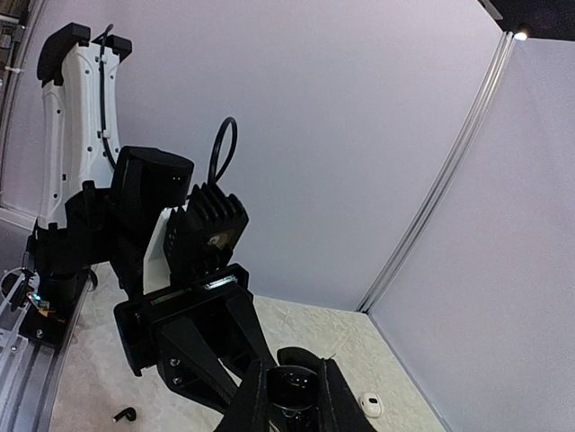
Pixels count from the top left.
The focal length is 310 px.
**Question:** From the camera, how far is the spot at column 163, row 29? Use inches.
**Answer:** Approx. 17.9 inches.

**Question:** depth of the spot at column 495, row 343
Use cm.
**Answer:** Approx. 50.6 centimeters.

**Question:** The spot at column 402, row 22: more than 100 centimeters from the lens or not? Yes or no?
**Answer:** No.

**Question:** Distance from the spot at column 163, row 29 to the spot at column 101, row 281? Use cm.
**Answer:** Approx. 47.3 centimeters.

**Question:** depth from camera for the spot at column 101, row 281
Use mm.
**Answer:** Approx. 481 millimeters.

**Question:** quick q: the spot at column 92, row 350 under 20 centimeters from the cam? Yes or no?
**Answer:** No.

